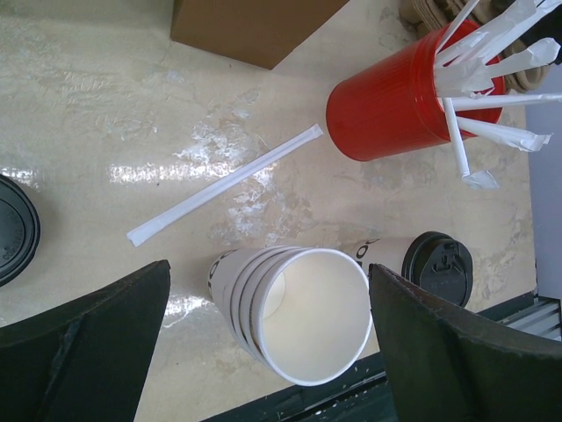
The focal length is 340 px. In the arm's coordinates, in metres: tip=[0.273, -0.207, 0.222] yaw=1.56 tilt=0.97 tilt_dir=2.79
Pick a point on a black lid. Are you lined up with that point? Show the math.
Black lid: pixel (437, 261)
Where the gripper would land if lowered straight down: (180, 248)
Gap right in the picture ≈ 0.226 m
Gap up in the picture ≈ -0.013 m
Picture right, in the arm's axes = (cos(yaw), sin(yaw)) = (cos(1.56), sin(1.56)) = (0.011, 1.000)
Picture up, in the arm's axes = (-sin(yaw), cos(yaw)) = (-1.000, 0.011)
Move = gap right * picture right + gap up * picture up = 0.226 * (0.011, 1.000) + (-0.013) * (-1.000, 0.011) = (0.015, 0.226) m
Goal = tip + move = (0.273, -0.207) + (0.015, 0.226) = (0.288, 0.019) m
Length of the move = sqrt(0.015^2 + 0.226^2) = 0.226 m
Lined up (within 0.02 m)? 0.226 >= 0.02, so no
